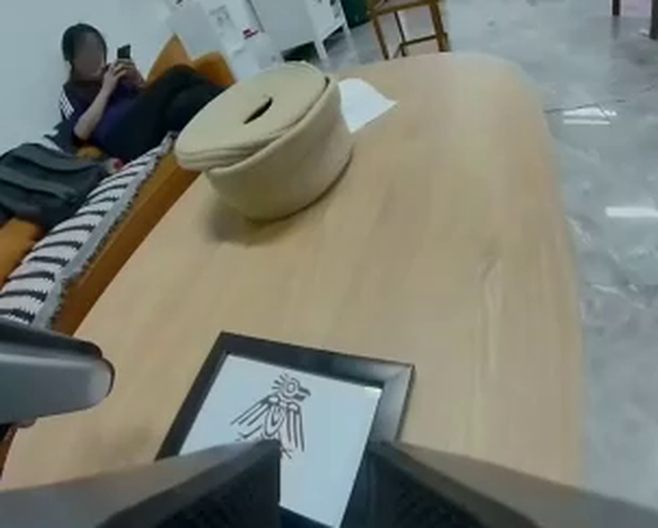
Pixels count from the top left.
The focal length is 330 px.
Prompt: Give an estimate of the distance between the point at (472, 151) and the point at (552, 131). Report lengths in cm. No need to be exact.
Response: 102 cm

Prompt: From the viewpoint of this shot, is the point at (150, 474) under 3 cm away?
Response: No

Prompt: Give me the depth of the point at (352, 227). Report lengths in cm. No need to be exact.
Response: 30 cm

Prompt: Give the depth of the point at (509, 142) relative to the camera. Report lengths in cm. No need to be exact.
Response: 31 cm

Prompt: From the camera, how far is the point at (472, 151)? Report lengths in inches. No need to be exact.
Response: 13 in

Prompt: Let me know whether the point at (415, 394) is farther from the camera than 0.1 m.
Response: Yes

